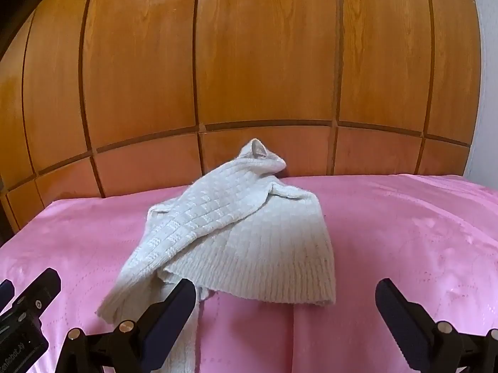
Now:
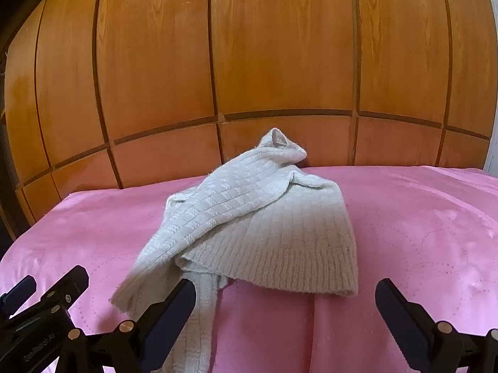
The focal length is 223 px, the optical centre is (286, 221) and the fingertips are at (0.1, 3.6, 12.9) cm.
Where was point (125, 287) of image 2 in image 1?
[110, 300]
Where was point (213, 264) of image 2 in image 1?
[194, 277]
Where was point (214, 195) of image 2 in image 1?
[195, 207]
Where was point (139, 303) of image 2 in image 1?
[124, 315]
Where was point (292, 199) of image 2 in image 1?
[271, 211]
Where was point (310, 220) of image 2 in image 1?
[288, 232]
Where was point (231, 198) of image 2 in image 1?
[211, 210]
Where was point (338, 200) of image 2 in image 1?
[316, 211]
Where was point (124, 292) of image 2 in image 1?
[110, 305]
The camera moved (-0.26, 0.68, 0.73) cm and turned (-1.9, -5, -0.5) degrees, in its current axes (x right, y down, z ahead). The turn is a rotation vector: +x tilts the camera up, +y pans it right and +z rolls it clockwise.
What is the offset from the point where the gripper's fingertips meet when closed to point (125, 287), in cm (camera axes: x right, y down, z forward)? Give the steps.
Match in image 1: (110, 300)
Lens distortion: too large to triangulate
Depth by eye ≈ 16.7 cm
Right of the camera ≈ -15.7 cm
Down from the camera ≈ 6.4 cm
Offset = (right, down, depth) - fingertips = (-15.7, 6.4, 16.7) - (0.1, 3.6, 12.9) = (-15.8, 2.8, 3.8) cm
Between the fingers? no
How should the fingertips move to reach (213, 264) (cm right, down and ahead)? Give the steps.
Match in image 1: (194, 277)
Lens distortion: small
Without the rotation = (194, 277) rotated by (1.9, 5, 0.5) degrees = (216, 267)
Parallax in x = 216 - 213 = 3 px, too small to triangulate
Depth by eye ≈ 24.0 cm
Right of the camera ≈ -8.3 cm
Down from the camera ≈ 4.9 cm
Offset = (right, down, depth) - fingertips = (-8.3, 4.9, 24.0) - (0.1, 3.6, 12.9) = (-8.4, 1.3, 11.1) cm
Between the fingers? no
